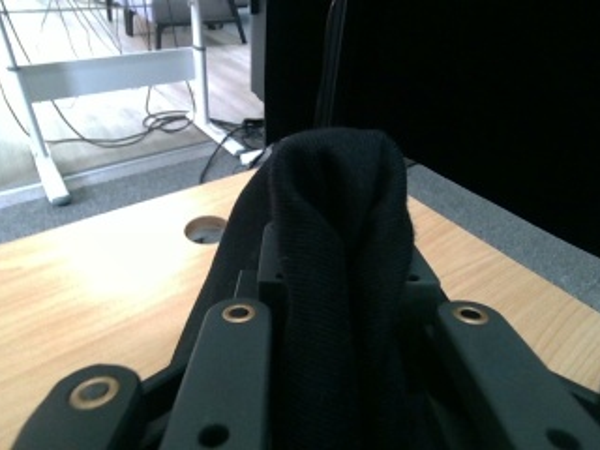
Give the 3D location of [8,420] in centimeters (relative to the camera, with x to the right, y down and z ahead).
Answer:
(-19.4, 13.0, 26.7)

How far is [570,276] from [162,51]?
192.6cm

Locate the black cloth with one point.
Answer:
(340,272)

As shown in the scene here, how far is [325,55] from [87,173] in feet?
3.627

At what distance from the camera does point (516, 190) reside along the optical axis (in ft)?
4.241

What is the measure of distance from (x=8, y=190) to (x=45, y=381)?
1625 millimetres

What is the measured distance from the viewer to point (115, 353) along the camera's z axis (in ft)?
1.026

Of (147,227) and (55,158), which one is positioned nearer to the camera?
(147,227)

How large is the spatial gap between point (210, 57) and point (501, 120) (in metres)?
2.545

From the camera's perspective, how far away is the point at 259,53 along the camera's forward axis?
202.6cm

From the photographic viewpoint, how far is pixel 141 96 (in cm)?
241.7

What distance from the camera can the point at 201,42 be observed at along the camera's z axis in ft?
6.250

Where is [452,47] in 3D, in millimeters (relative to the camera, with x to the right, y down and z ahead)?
(470, -546, 1252)

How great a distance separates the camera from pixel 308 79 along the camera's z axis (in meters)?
1.602

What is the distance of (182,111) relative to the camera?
227.7 centimetres

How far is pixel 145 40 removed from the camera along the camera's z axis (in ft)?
10.121

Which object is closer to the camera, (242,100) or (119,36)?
(242,100)

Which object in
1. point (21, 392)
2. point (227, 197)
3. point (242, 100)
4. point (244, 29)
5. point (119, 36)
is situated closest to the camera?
point (21, 392)
